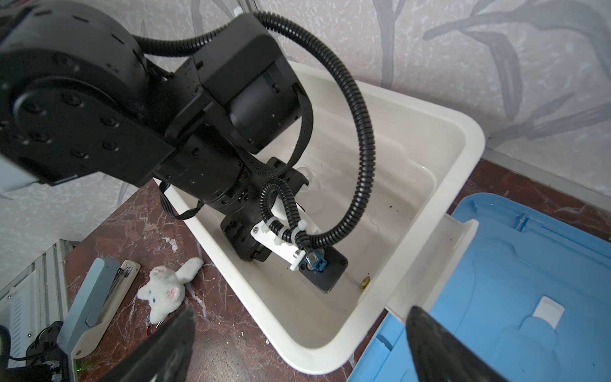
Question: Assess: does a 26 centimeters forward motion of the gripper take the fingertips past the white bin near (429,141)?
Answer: Yes

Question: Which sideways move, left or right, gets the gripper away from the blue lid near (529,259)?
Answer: Left

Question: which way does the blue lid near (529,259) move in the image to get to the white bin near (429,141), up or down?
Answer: Up

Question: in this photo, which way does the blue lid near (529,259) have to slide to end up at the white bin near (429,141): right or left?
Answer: Left

